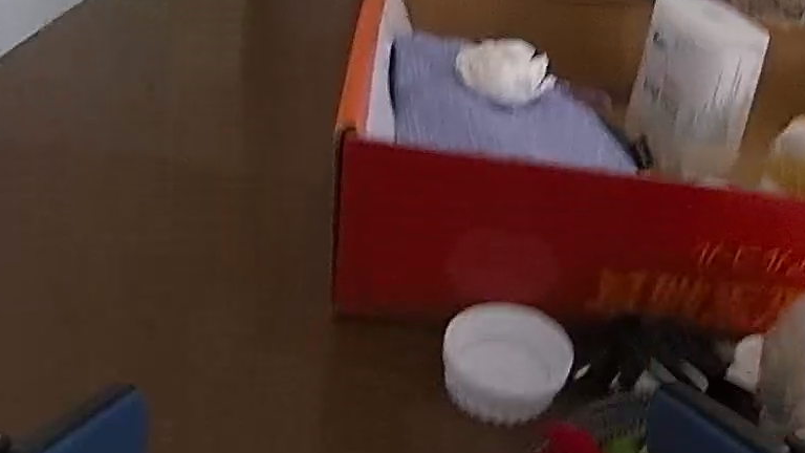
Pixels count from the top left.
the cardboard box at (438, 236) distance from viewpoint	24.7 centimetres
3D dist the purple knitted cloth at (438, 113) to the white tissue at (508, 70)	4.0 centimetres
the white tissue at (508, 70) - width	4.1 centimetres
